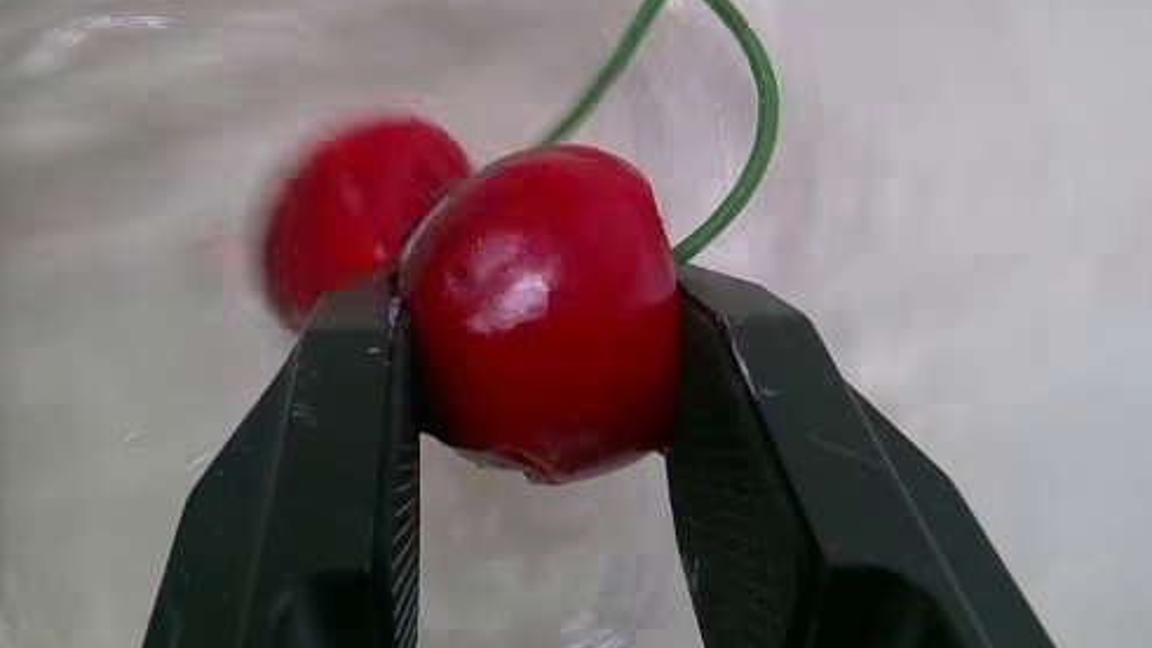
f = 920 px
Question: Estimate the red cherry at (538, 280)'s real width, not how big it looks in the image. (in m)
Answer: 0.024 metres

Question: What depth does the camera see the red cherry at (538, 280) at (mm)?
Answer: 80 millimetres

